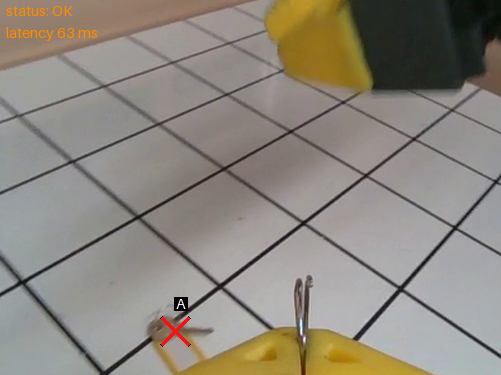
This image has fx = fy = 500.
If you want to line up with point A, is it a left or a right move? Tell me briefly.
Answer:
Hmm, left.
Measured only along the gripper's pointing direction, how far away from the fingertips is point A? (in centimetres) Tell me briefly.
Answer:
Roughly 18.8 cm.
